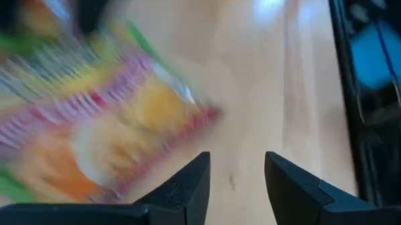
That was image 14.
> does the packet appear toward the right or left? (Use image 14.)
left
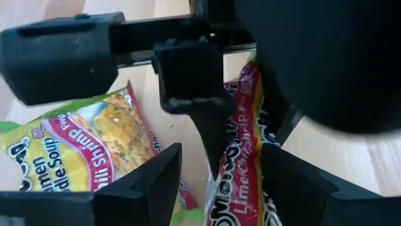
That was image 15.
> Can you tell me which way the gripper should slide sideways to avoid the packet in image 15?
right
